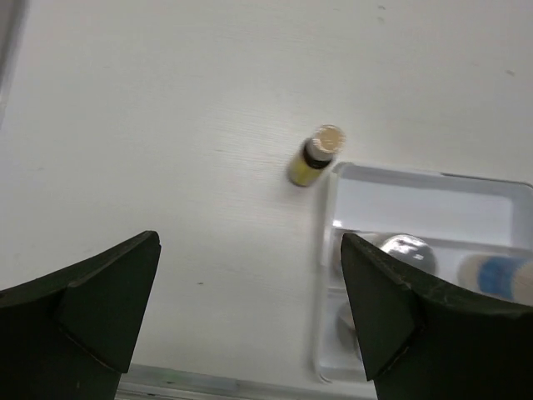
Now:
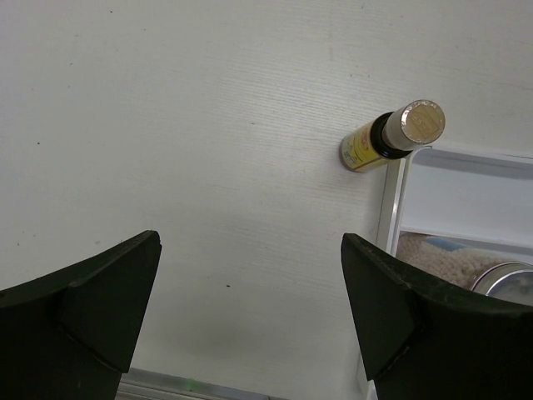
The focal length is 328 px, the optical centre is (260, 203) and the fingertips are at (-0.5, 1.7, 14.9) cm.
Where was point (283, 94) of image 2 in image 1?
[242, 128]
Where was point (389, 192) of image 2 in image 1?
[326, 201]
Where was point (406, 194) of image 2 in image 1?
[337, 201]
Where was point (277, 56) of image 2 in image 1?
[237, 99]
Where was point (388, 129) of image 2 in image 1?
[310, 146]
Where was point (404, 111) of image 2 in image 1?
[317, 131]
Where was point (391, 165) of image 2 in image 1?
[326, 180]
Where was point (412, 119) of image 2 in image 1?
[322, 137]
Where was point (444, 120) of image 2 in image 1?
[344, 137]
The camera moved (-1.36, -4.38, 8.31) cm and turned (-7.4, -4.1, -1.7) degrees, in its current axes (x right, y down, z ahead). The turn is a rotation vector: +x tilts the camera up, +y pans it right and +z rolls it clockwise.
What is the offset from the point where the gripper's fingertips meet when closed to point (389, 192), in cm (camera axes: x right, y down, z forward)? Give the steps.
Same point in image 1: (326, 201)
Lens distortion: small
With the camera's turn undone = (326, 201) rotated by (7.4, 4.1, 1.7) degrees = (352, 160)
Parallax in x = 352 - 389 = -37 px
Pixels from centre = 352 - 260 = 92 px
Depth = (focal length · move right - pixels from centre · move ahead) / parallax = (328 · (-1.36) - 92 · 8.31) / (-37) = (-446.08 - 764.52) / (-37) = -1210.6 / (-37) = 32.7 cm
Right of the camera = (x - centre x) · depth / focal length = (389 - 260) · 32.7 / 328 = 12.9 cm
Down from the camera = (y - centre y) · depth / focal length = (192 - 203) · 32.7 / 328 = -1.1 cm
From the fingertips = (right, down, depth) - fingertips = (12.9, -1.1, 32.7) - (-0.5, 1.7, 14.9) = (13.4, -2.8, 17.8) cm
Between the fingers? no
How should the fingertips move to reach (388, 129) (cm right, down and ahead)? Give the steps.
Same point in image 1: (310, 146)
Lens distortion: small
With the camera's turn undone = (310, 146) rotated by (7.4, 4.1, 1.7) degrees = (339, 102)
Parallax in x = 339 - 388 = -49 px
Pixels from centre = 339 - 260 = 79 px
Depth = (focal length · move right - pixels from centre · move ahead) / parallax = (328 · (-1.36) - 79 · 8.31) / (-49) = (-446.08 - 656.49) / (-49) = -1102.57 / (-49) = 22.5 cm
Right of the camera = (x - centre x) · depth / focal length = (388 - 260) · 22.5 / 328 = 8.8 cm
Down from the camera = (y - centre y) · depth / focal length = (129 - 203) · 22.5 / 328 = -5.1 cm
From the fingertips = (right, down, depth) - fingertips = (8.8, -5.1, 22.5) - (-0.5, 1.7, 14.9) = (9.3, -6.8, 7.6) cm
Between the fingers? no
